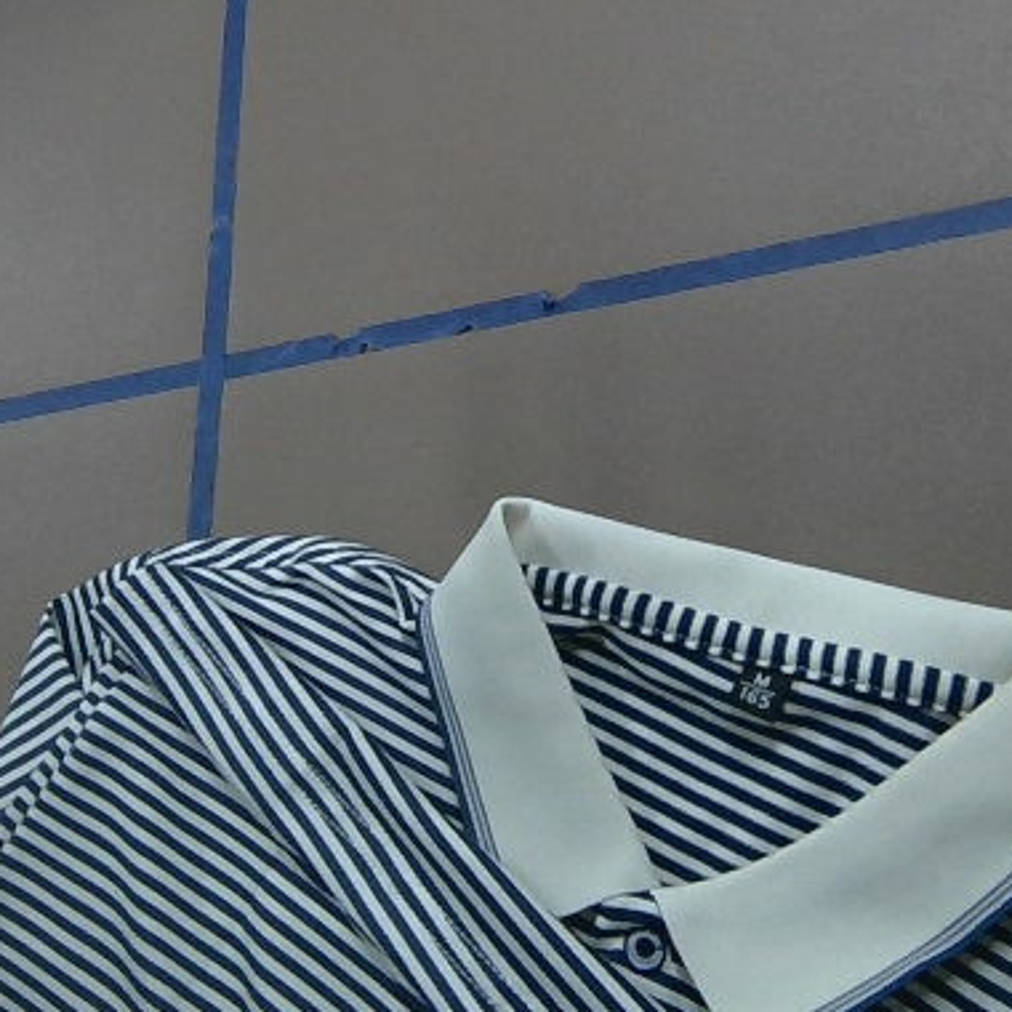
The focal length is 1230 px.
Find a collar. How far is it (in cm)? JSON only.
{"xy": [808, 933], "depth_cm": 30.3}
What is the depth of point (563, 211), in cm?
41.3
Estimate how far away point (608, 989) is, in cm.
31.2
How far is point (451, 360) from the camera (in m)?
0.406
